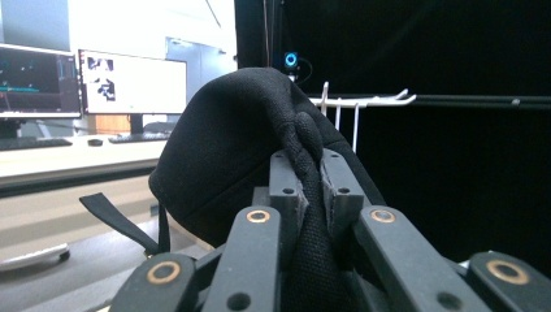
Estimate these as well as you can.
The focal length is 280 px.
So how far is the point at 425,191 from the desk @ 65,160?
They're about 5.1 ft apart.

How far is the cap @ 228,150 away from the point at 117,85?
5.8 ft

For this image, is the cap @ 228,150 less than 1 ft away from the camera? Return a boolean.
true

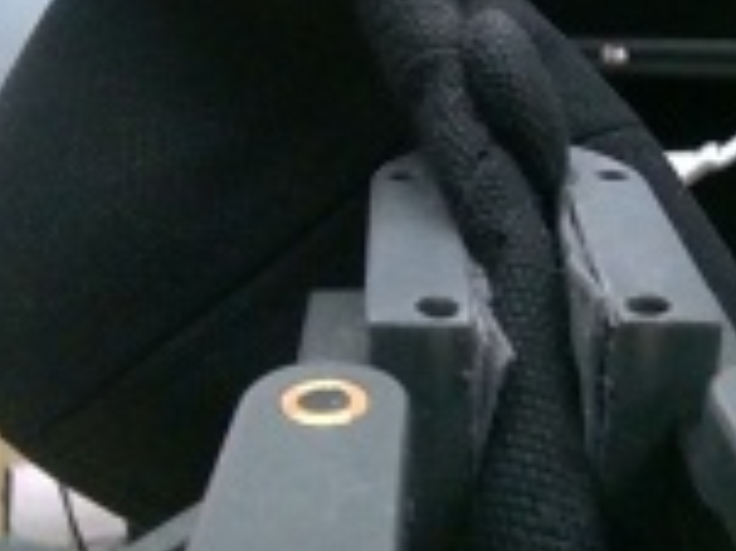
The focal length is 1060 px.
So how far is the black strap @ 519,324 from the point at 275,231?
They're about 0.2 ft apart.

How far is the point at 148,124 away from the point at 631,26?
4.0 ft

For this image, is the black strap @ 519,324 less than 0.22 ft away from the camera? Return a boolean.
false

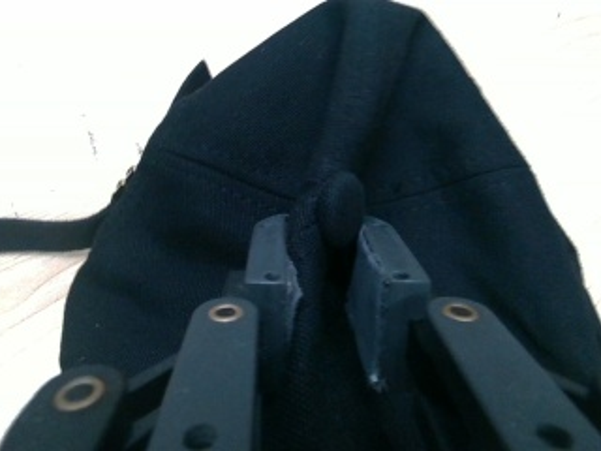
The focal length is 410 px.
So how far is the point at 477,198 from the point at 151,324?
They're about 0.3 ft apart.

How far is the cap @ 369,123 away from the point at 429,109?
0.1 ft

For this image, is the cap @ 369,123 less than 0.2 ft away from the camera? Return a boolean.
false

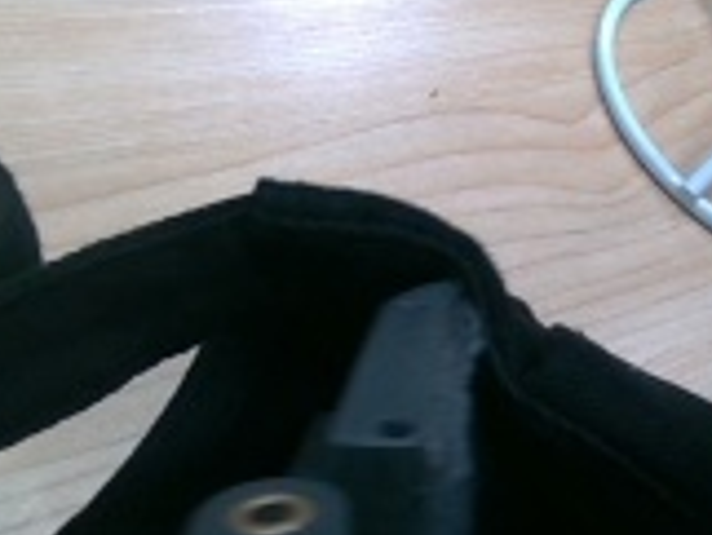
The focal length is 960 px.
So how far is the point at 90,333 from the point at 683,134?
They're about 0.7 ft apart.

How far is the point at 444,161 away from the point at 559,364?
0.5 ft

For this image, is the point at 683,134 less than 0.7 ft away from the camera? Return a boolean.
false

